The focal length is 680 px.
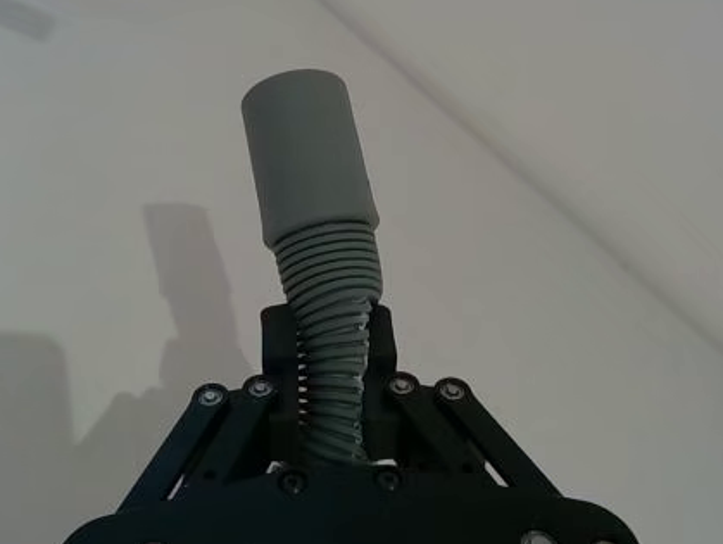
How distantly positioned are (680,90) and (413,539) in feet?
1.715

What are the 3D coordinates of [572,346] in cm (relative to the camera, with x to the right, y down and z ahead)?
(12.6, 4.4, 42.5)

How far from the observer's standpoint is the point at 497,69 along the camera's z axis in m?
0.600

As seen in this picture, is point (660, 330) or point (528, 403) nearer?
point (528, 403)

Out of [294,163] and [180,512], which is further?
[294,163]

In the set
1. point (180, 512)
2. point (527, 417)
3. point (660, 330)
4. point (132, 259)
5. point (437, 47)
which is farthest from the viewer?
point (437, 47)

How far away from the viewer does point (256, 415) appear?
0.485 feet

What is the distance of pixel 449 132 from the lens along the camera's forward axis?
1.706 ft

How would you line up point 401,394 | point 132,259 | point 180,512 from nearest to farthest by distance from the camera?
1. point 180,512
2. point 401,394
3. point 132,259

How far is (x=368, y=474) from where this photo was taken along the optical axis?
4.89 inches

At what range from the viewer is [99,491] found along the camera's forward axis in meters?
0.225

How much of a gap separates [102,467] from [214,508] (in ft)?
0.444

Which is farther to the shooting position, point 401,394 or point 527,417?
point 527,417

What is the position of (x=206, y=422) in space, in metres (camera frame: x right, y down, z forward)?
(-0.033, 0.032, 0.145)

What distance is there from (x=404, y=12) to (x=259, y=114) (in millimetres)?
487

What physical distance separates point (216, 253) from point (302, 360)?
6.11 inches

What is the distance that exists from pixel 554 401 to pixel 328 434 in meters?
0.256

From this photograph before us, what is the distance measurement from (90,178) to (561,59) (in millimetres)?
421

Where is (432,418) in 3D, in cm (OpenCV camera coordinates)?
(1.5, 3.1, 14.9)

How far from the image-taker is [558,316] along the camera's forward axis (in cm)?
43.7

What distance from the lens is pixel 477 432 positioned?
147 mm

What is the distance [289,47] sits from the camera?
0.447 meters

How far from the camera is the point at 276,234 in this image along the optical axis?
17.1cm
